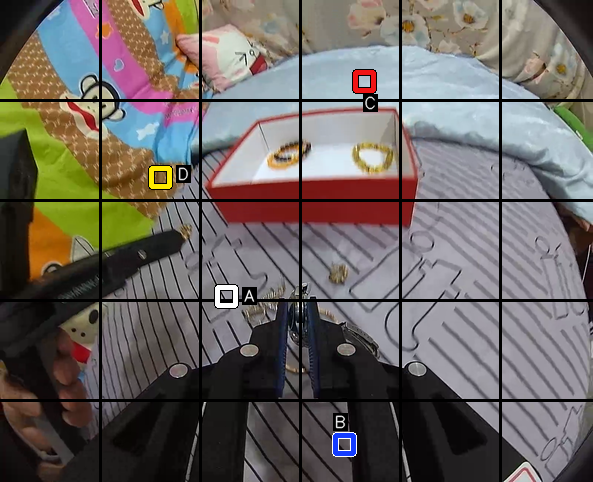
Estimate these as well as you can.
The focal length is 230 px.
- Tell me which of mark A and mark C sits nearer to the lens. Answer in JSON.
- {"value": "mark A"}
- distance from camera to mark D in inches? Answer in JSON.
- {"value_in": 17.4}
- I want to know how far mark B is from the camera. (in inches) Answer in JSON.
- {"value_in": 5.0}
